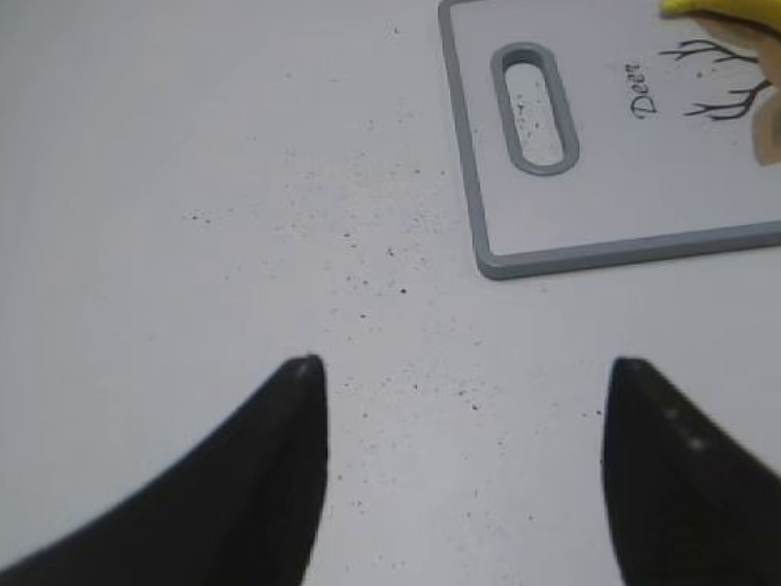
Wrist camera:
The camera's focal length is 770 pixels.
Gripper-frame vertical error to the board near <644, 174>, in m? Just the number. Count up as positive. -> -0.058
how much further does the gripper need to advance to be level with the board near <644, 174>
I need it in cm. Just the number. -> 30.6
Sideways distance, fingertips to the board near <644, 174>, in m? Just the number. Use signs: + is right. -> 0.102
